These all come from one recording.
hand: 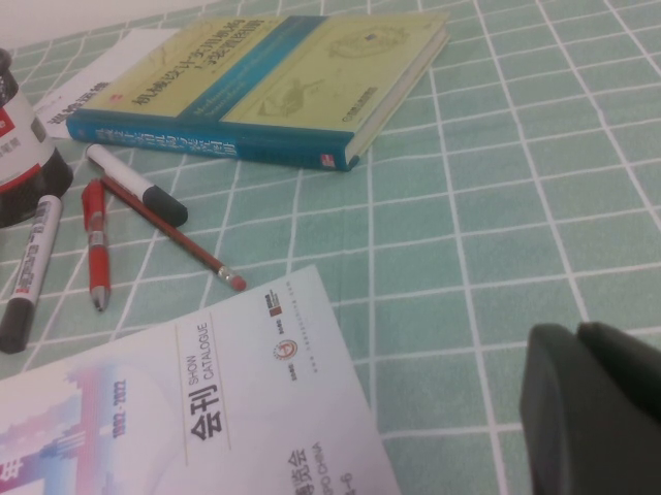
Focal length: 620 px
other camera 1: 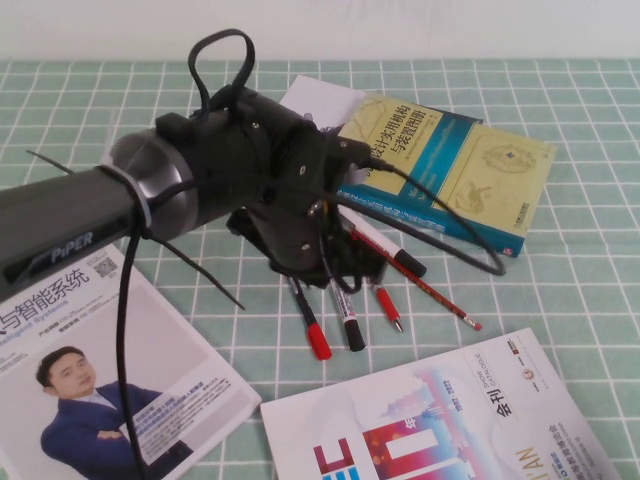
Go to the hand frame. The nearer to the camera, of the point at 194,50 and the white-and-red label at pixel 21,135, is the white-and-red label at pixel 21,135.
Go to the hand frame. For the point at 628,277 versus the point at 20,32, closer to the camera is the point at 628,277.
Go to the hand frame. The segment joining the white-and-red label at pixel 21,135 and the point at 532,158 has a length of 329 mm.
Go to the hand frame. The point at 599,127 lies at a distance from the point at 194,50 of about 348 mm.
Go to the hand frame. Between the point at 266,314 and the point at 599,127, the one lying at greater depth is the point at 599,127.
